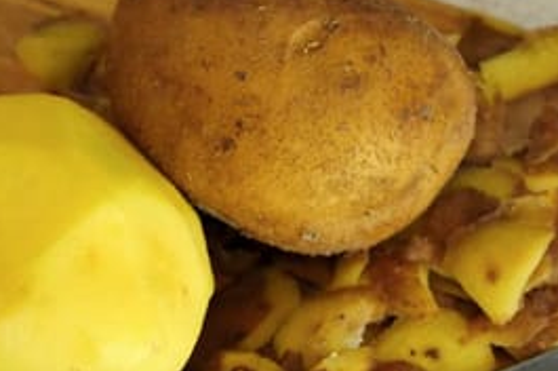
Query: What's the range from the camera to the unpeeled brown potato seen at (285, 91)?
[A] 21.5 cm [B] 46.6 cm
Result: B
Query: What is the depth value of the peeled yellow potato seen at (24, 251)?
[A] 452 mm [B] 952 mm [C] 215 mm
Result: A
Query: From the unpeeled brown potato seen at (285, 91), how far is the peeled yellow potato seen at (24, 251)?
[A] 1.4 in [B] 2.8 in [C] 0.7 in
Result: B
